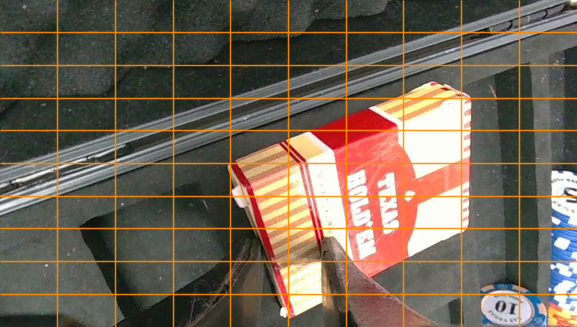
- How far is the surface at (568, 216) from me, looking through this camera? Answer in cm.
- Looks like 20.2 cm.
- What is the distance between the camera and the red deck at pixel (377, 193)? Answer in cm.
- 14.6 cm, roughly.
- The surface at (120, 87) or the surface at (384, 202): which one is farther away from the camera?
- The surface at (384, 202), I'd say.
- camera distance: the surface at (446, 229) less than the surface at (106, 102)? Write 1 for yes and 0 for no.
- 0
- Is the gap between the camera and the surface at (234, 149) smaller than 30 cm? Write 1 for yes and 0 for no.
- 1
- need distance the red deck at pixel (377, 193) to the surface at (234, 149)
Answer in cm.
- Around 5.5 cm.
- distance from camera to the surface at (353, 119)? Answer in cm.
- Around 14.8 cm.
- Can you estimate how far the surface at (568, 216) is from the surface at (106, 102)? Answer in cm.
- It comes to 22.4 cm.
